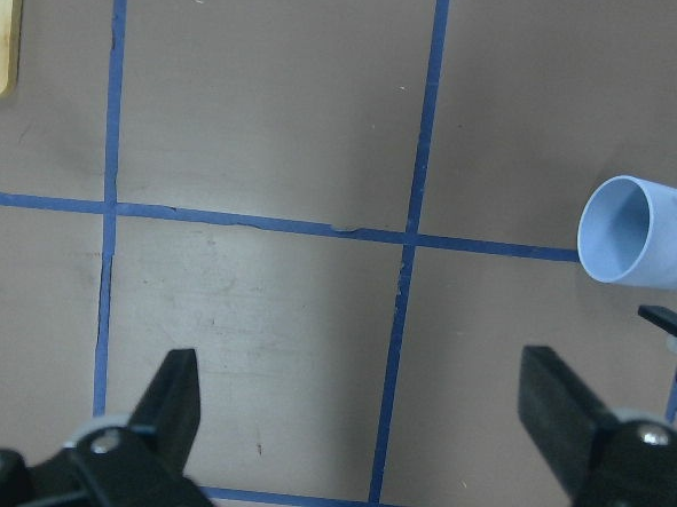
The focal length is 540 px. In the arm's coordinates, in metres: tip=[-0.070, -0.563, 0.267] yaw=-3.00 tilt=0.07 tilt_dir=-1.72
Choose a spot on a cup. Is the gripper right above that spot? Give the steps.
Cup: at (627, 231)
Where the gripper would land: (335, 233)
Gap right in the image ≈ 0.223 m
Gap up in the image ≈ 0.000 m
Image right, in the arm's axes = (cos(yaw), sin(yaw)) = (cos(-3.00), sin(-3.00)) = (-0.990, -0.141)
Image up, in the arm's axes = (-sin(yaw), cos(yaw)) = (0.141, -0.990)
Move = gap right × image right + gap up × image up = 0.223 × (-0.990, -0.141) + 0.000 × (0.141, -0.990) = (-0.221, -0.031) m
New position = tip + move = (-0.070, -0.563) + (-0.221, -0.031) = (-0.291, -0.594) m
Distance to move = √((-0.221)² + (-0.031)²) = 0.223 m
Lined up (within 0.02 m)? 0.223 ≥ 0.02, so no
